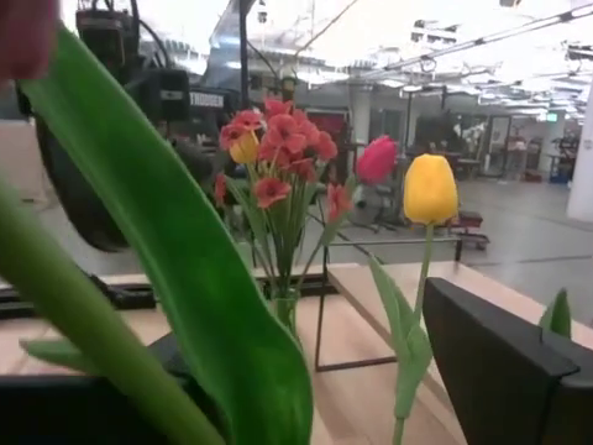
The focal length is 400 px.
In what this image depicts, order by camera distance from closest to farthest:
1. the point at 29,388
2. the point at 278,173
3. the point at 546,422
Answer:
the point at 29,388 → the point at 546,422 → the point at 278,173

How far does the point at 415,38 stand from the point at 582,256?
298.0 cm

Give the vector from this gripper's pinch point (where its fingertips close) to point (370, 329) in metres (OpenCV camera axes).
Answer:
(0.111, 0.161, 0.563)

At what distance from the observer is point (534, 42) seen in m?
4.621

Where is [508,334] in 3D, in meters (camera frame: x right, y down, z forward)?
(0.038, 0.020, 0.071)

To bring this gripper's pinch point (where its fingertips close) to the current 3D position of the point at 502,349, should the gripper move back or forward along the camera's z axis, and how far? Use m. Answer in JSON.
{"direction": "back", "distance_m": 0.039}

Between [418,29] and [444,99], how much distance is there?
0.874 m

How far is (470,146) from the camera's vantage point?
491.1cm

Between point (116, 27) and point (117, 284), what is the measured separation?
482 mm

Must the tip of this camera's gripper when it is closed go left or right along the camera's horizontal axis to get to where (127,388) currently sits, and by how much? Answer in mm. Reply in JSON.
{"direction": "left", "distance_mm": 31}

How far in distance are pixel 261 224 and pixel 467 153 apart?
16.563ft

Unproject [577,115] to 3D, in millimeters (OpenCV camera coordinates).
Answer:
(3441, -1308, 4779)

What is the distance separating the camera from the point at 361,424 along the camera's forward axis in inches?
17.57

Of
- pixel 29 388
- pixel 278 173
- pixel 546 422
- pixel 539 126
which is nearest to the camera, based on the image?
pixel 29 388

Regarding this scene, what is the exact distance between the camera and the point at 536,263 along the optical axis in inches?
143.01

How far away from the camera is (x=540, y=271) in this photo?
3423mm

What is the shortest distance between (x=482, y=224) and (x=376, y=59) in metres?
2.304

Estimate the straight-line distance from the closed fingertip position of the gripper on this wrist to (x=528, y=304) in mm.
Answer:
398

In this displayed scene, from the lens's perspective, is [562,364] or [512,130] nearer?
[562,364]

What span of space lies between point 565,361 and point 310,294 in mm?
750

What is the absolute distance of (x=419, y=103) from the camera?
4831 mm

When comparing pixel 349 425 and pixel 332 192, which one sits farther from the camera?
pixel 349 425

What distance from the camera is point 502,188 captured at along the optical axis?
489.9 centimetres

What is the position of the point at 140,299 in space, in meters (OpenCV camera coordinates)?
(-0.276, 0.137, 0.715)

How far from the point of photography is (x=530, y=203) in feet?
16.146

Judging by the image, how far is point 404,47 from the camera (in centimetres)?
470.6

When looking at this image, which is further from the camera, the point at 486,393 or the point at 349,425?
the point at 349,425
